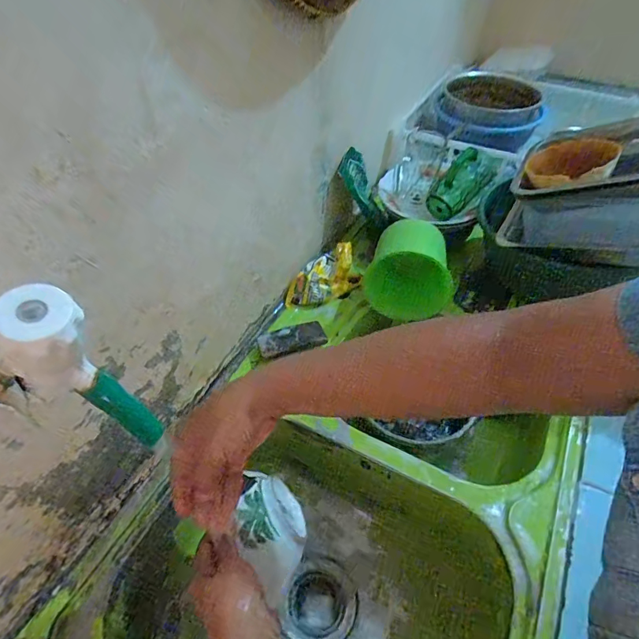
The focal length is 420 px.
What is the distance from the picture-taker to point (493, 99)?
1086 mm

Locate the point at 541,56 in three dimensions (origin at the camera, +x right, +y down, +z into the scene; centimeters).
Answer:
(63.6, -75.4, 120.4)

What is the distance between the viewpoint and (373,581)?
1.982 feet

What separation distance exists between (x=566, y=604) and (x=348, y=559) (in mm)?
289

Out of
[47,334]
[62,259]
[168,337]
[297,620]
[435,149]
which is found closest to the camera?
[47,334]

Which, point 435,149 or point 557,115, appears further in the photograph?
point 557,115

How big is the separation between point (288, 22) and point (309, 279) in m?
0.36

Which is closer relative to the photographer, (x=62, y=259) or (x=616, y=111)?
(x=62, y=259)

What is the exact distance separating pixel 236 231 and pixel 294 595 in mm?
512

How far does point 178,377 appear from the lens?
54.6cm

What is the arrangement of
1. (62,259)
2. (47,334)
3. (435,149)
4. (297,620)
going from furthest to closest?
(435,149) → (297,620) → (62,259) → (47,334)

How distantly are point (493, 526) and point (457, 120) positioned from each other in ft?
3.13

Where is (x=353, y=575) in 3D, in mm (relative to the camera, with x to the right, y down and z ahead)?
(50, 371, 611)

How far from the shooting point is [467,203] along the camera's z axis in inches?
30.89

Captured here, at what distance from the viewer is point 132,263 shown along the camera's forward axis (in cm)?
41.0

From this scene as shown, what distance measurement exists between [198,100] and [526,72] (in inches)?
50.77

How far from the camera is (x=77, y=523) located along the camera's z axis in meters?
0.47

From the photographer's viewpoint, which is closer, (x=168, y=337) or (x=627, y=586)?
(x=627, y=586)

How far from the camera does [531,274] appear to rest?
644mm

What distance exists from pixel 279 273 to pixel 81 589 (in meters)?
0.48

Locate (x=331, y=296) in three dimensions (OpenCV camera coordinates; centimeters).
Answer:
(2.2, -4.0, 73.0)

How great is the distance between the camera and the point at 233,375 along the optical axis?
646 millimetres

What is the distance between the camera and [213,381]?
62.0cm
